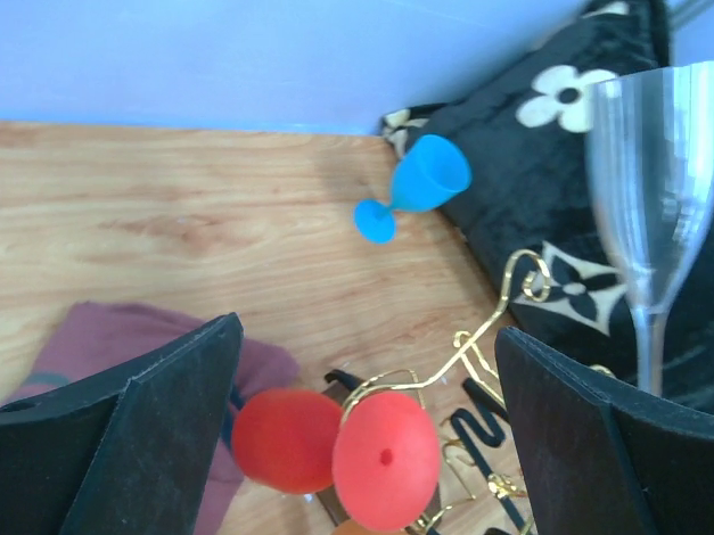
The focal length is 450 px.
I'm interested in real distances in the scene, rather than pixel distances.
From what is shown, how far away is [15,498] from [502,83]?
0.698m

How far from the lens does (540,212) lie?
600 millimetres

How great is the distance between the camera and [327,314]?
58.9 cm

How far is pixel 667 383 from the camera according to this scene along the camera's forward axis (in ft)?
1.891

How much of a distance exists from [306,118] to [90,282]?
376mm

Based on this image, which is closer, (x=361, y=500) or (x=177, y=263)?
(x=361, y=500)

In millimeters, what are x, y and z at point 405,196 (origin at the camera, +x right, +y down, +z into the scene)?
(64, -93, 584)

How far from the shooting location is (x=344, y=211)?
0.668 m

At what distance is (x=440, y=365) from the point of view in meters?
0.650

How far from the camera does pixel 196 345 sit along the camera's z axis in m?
0.114

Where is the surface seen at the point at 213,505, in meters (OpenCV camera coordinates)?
(-0.135, 0.224, 0.416)

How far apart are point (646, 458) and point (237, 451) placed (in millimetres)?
347

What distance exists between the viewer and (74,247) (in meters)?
0.467

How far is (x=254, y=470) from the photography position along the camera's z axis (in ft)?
1.110

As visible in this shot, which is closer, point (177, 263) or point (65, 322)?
point (65, 322)

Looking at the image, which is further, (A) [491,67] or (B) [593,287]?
(A) [491,67]

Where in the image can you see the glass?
(654, 187)

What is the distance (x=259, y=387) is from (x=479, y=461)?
0.243 meters
